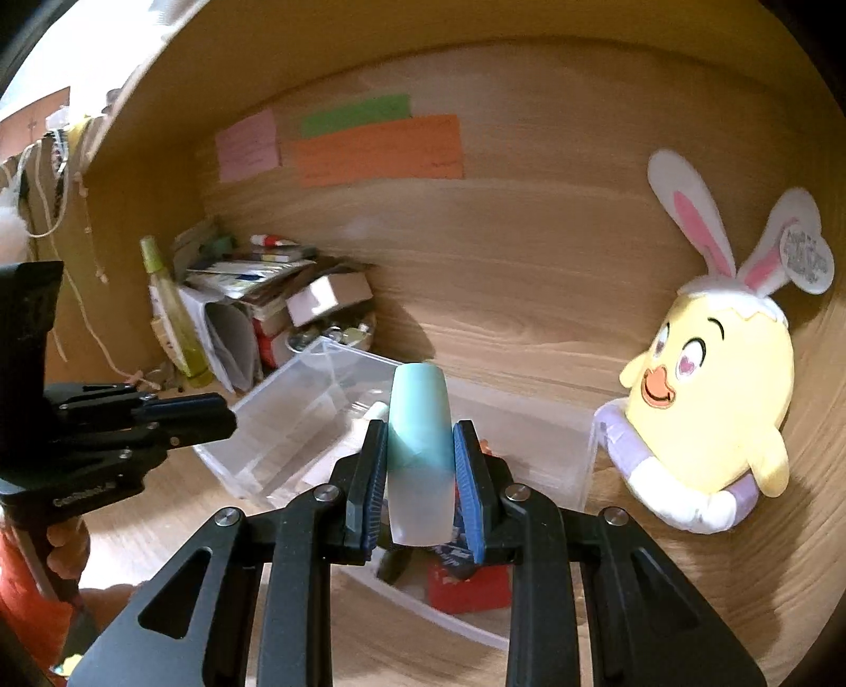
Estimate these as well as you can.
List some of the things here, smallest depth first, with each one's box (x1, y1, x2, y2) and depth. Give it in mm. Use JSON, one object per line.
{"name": "red box", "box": [428, 562, 511, 615], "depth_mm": 171}
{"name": "green paper note", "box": [300, 94, 411, 139], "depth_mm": 252}
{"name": "orange paper note", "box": [295, 115, 463, 187], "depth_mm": 266}
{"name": "clear plastic bin", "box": [195, 338, 594, 647], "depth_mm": 303}
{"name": "small cardboard box", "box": [287, 272, 373, 327], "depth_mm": 326}
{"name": "pink paper note", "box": [215, 108, 280, 183], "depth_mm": 344}
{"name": "yellow-green bottle", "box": [141, 236, 214, 388], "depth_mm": 368}

